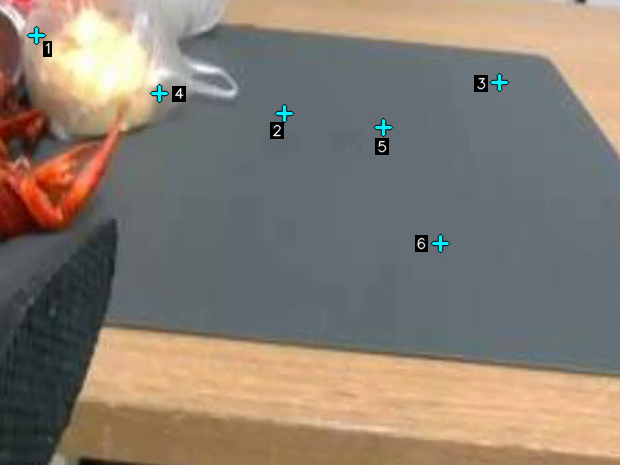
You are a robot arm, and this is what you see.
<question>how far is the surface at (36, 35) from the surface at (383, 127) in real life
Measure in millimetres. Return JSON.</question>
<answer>{"estimate_mm": 211}</answer>
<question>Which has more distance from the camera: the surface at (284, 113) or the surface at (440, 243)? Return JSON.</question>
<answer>{"estimate": "surface at (284, 113)"}</answer>
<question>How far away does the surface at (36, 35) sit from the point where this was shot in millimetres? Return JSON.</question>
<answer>{"estimate_mm": 386}</answer>
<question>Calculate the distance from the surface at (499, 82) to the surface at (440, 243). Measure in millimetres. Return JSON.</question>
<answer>{"estimate_mm": 237}</answer>
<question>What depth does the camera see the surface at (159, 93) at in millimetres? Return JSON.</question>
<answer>{"estimate_mm": 408}</answer>
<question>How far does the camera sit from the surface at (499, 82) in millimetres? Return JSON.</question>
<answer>{"estimate_mm": 516}</answer>
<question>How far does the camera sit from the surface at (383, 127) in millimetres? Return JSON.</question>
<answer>{"estimate_mm": 429}</answer>
